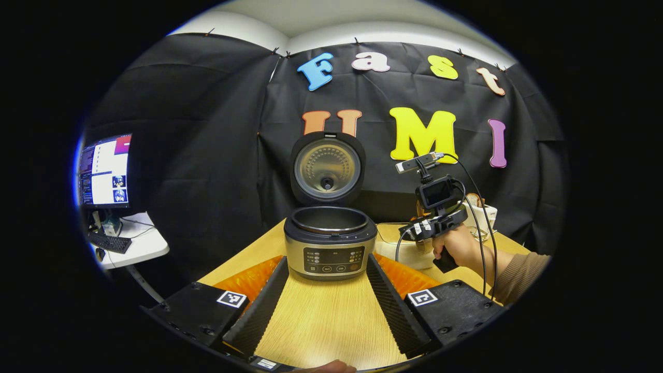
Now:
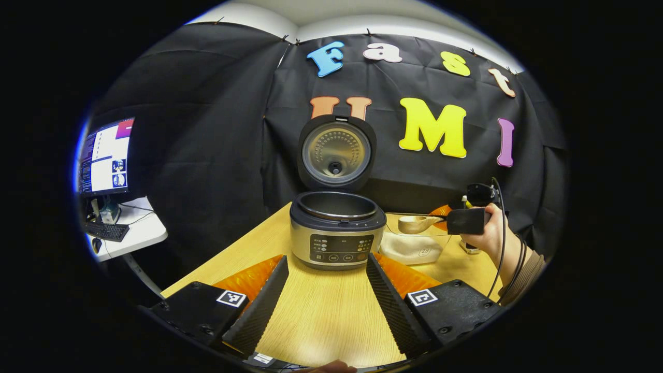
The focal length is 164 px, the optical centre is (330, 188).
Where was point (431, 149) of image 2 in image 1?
[422, 157]
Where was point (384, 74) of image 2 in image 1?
[372, 84]
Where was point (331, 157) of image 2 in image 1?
[323, 173]
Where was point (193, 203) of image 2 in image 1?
[193, 219]
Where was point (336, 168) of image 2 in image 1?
[328, 184]
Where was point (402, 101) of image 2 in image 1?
[391, 111]
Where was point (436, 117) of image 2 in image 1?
[426, 125]
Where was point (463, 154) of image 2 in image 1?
[455, 160]
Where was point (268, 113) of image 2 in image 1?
[262, 129]
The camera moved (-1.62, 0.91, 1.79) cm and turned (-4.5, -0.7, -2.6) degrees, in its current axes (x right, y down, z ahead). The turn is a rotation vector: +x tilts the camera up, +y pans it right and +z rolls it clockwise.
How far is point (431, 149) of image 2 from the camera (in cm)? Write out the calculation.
Same point in image 1: (422, 157)
Lens distortion: too large to triangulate
Depth by eye ~ 61.4 cm
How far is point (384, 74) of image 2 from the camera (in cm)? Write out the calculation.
Same point in image 1: (372, 84)
Lens distortion: too large to triangulate
Depth by eye ~ 60.4 cm
